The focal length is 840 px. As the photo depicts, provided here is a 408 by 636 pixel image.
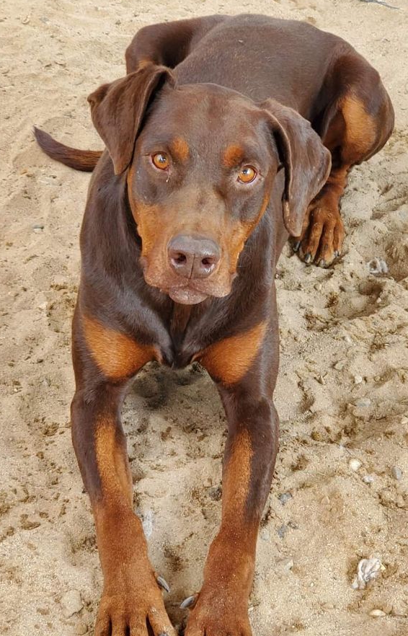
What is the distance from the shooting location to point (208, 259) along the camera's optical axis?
2.76 m

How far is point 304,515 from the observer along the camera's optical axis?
10.4 feet

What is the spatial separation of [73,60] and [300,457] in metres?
4.03

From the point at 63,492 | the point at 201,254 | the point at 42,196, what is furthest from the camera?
the point at 42,196

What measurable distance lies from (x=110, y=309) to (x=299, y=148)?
3.12ft

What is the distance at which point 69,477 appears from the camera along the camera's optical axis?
3298mm

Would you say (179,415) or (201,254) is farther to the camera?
(179,415)

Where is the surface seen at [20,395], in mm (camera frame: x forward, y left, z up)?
(3681, 803, -339)

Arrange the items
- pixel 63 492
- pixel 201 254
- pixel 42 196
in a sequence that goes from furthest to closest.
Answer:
pixel 42 196 > pixel 63 492 > pixel 201 254

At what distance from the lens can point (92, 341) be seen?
10.8ft

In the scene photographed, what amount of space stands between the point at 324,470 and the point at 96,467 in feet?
3.05

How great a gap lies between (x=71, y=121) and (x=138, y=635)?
3845mm

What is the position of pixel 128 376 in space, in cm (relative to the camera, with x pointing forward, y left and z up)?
(336, 30, -23)

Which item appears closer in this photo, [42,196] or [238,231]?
[238,231]

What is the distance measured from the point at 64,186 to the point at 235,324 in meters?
2.11

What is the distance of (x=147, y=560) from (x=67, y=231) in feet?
7.88

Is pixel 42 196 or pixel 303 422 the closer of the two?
pixel 303 422

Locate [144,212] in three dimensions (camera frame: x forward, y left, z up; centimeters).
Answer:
(296, 21, 37)

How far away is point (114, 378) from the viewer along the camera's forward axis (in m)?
3.31

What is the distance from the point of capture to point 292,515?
3170 millimetres

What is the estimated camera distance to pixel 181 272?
109 inches

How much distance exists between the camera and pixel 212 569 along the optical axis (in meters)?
2.75

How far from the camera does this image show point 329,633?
2.73 meters
